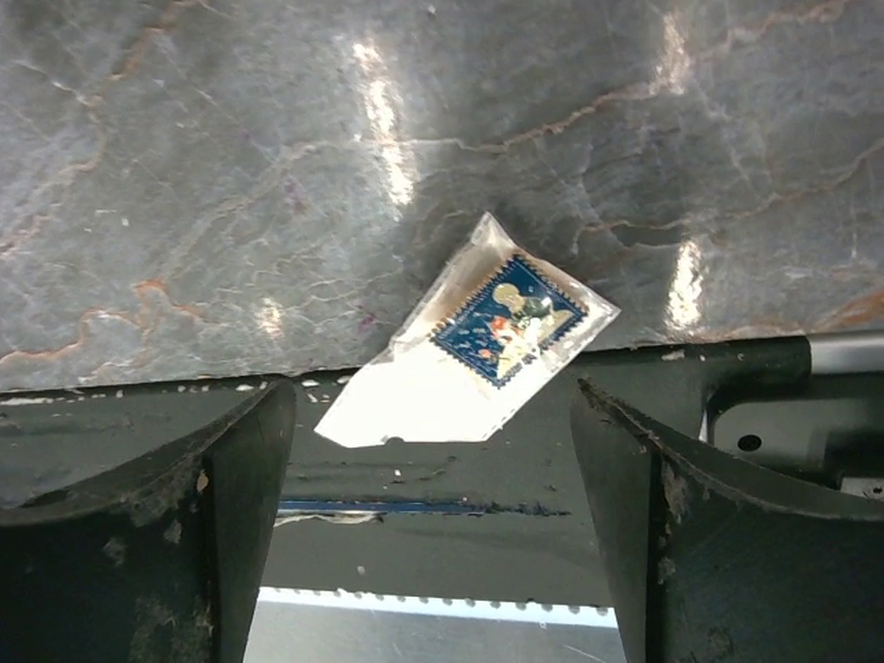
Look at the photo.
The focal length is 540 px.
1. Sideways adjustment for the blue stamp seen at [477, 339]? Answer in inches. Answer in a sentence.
Measured sideways from the fingers, the position of the blue stamp seen at [477, 339] is 0.5 in right.
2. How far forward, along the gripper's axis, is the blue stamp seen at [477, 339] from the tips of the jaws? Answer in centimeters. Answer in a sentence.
Measured along the approach axis, the fingertips are short of the blue stamp seen at [477, 339] by 2.0 cm.
